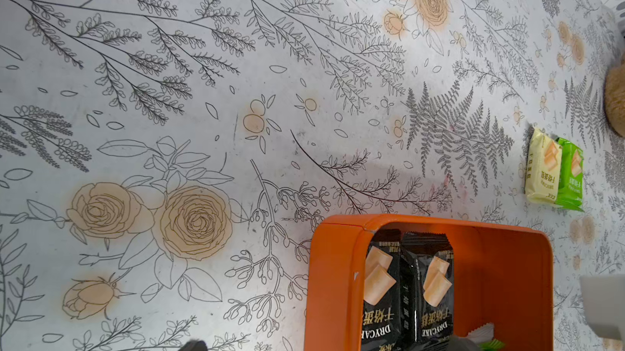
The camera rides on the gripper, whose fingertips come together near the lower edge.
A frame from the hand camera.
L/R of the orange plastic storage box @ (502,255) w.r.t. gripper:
right
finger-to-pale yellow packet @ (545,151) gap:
337 mm
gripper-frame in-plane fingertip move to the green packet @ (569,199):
299 mm right, 49 mm down
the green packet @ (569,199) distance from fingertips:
372 mm
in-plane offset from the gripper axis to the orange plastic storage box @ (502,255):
164 mm right, 59 mm down
